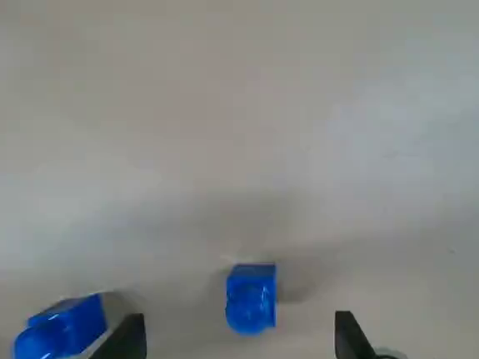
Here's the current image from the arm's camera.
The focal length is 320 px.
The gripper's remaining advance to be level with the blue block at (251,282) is 62 mm.
